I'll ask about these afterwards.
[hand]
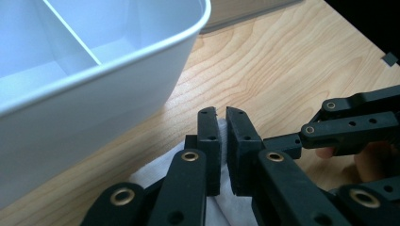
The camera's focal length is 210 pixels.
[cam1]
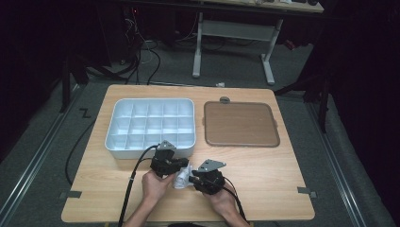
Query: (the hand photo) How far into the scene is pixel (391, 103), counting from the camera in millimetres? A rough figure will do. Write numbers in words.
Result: One hundred sixty millimetres.
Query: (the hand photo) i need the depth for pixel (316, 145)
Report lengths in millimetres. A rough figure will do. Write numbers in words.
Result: One hundred fifty-nine millimetres.
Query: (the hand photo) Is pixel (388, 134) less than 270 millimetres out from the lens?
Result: Yes.
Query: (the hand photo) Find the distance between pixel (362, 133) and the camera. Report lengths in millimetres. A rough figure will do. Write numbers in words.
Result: One hundred fifty millimetres.
